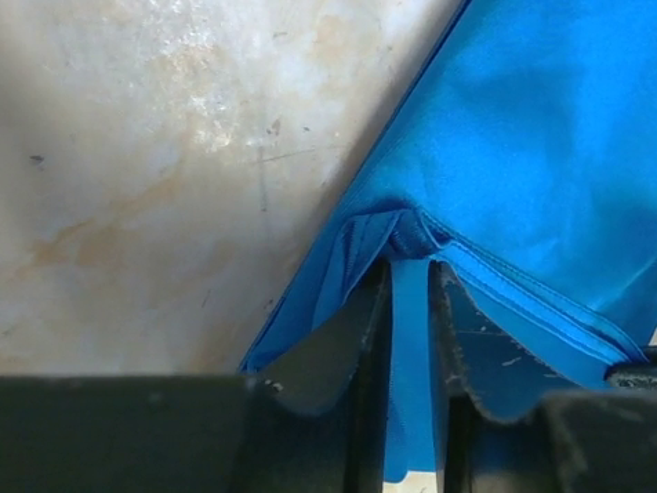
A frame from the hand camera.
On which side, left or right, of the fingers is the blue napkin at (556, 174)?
I'm going with right.
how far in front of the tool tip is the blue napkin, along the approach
It's 5.3 centimeters.
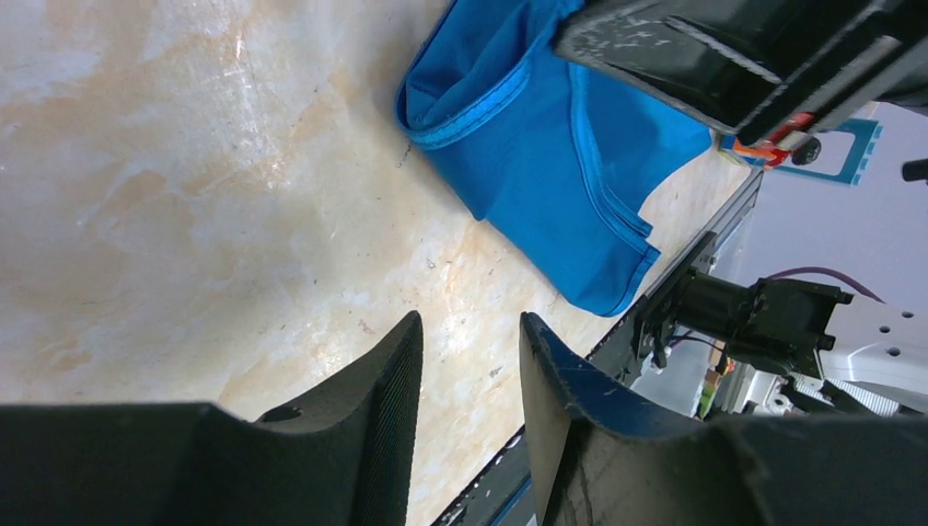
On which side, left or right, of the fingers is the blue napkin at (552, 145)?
I'm going with right.
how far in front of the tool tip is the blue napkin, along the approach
It's 11.7 centimeters.
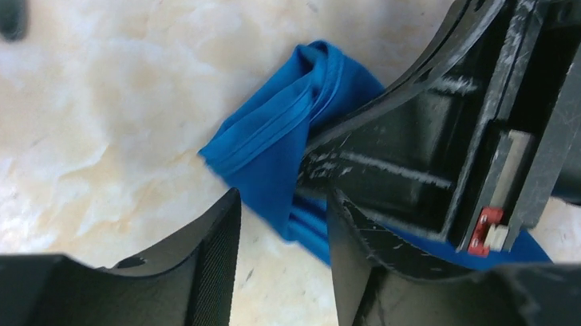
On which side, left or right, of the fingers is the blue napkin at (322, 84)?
I'm going with right.
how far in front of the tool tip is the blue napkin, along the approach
It's 4.4 centimeters.
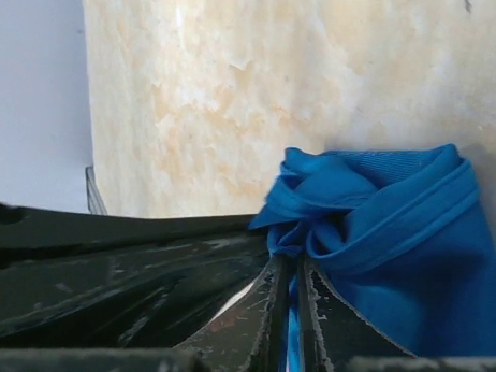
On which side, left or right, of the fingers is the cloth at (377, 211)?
I'm going with right.
